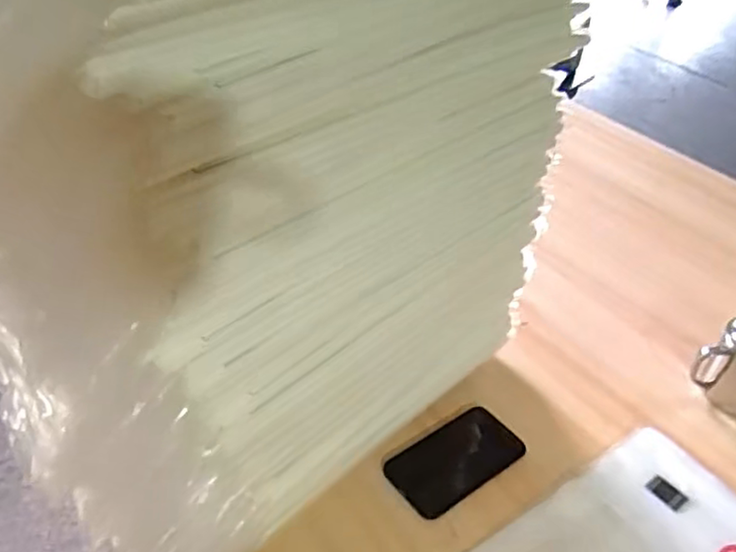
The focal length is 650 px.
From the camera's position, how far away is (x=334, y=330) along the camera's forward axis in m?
0.455

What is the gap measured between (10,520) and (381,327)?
1346 millimetres

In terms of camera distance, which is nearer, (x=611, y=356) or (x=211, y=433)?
(x=211, y=433)

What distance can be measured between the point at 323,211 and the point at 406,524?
0.380 meters

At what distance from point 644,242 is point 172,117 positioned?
0.922 metres

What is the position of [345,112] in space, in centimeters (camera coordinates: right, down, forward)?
(-1.2, -8.7, 34.9)

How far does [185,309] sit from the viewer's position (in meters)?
0.340

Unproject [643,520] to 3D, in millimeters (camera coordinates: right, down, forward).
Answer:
(268, 238, 641)

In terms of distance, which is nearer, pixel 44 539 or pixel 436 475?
pixel 436 475

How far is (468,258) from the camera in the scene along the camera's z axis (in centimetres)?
57.3

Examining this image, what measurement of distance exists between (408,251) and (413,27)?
0.560 ft

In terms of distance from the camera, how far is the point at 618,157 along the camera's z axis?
1.136m

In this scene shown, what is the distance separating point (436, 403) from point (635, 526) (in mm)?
230

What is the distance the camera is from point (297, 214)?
1.198ft

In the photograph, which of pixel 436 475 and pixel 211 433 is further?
pixel 436 475

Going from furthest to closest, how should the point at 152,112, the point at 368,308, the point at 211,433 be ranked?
the point at 368,308
the point at 211,433
the point at 152,112

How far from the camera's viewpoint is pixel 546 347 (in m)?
0.843

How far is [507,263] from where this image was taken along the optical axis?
652 mm

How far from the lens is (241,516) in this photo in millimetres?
502

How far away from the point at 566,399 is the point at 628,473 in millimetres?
112

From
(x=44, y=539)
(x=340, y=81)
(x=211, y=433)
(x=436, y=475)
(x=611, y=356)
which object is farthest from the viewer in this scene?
(x=44, y=539)

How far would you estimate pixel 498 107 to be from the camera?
47.0 cm

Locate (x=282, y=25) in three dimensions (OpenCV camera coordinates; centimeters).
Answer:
(-3.8, -11.0, 28.6)
